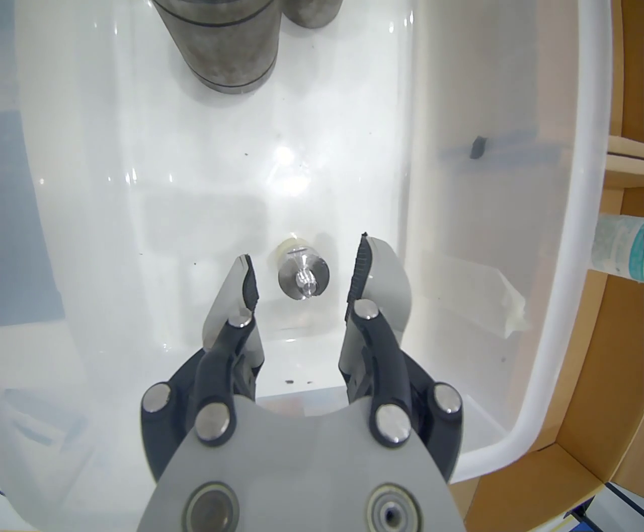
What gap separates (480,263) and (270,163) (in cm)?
12.7

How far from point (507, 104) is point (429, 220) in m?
0.070

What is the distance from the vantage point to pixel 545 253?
0.277ft

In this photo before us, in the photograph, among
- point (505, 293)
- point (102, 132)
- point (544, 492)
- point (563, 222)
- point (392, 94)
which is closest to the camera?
point (563, 222)

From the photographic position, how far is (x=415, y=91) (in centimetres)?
14.8

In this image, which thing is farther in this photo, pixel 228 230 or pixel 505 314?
pixel 228 230

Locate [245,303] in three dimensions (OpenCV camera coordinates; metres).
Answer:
(-0.028, 0.020, 0.097)

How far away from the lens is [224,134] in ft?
0.451

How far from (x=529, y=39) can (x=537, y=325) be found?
10.9cm

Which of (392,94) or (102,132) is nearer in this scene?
(102,132)

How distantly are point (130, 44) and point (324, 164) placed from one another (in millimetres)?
123

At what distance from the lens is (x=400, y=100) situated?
151 millimetres

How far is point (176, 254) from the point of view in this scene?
146 millimetres

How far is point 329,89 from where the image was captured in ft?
0.467

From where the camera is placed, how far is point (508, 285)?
0.328 ft

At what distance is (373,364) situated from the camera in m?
0.070

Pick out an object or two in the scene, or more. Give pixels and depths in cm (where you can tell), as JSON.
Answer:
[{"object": "bin wall", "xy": [568, 252], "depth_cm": 7.8}, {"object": "small silver fitting", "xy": [304, 275]}]

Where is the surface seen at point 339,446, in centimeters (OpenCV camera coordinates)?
(0.6, 4.4, 5.3)
